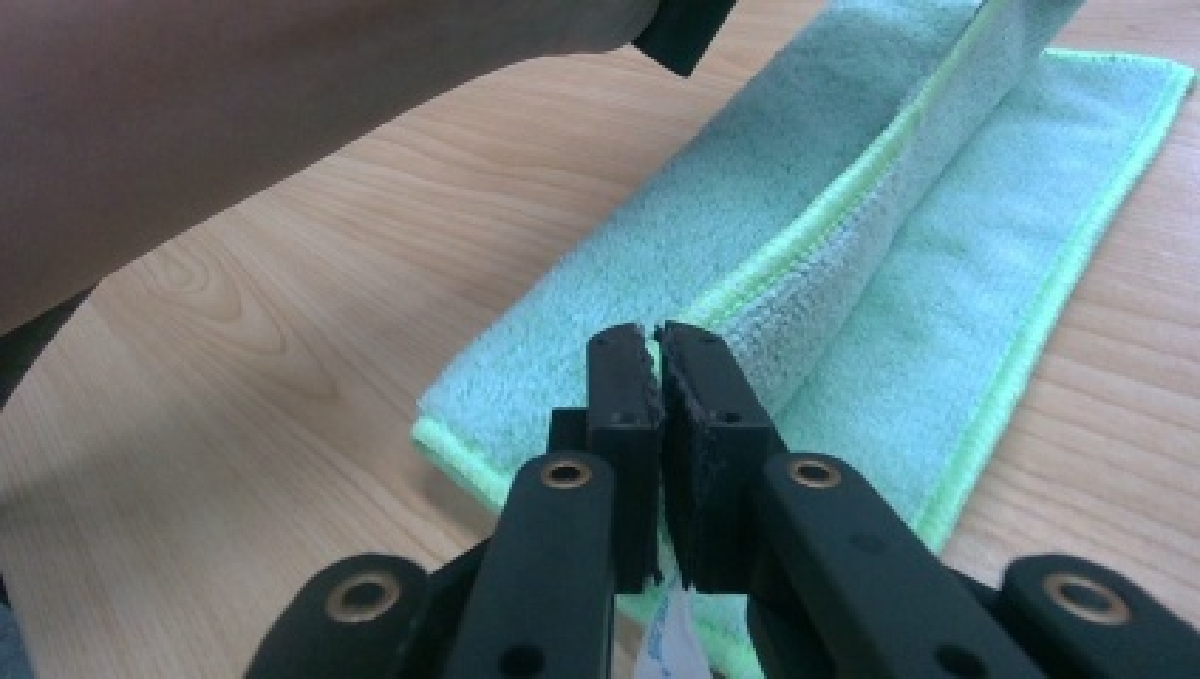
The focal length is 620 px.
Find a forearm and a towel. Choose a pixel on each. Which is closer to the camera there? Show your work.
Forearm: pixel (176, 100), depth ≈ 11.4 cm
Towel: pixel (864, 230), depth ≈ 14.9 cm
Depths: 11.4 < 14.9
Answer: forearm
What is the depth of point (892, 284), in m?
0.176
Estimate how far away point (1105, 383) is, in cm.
14.1
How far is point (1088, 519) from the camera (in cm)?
12.2
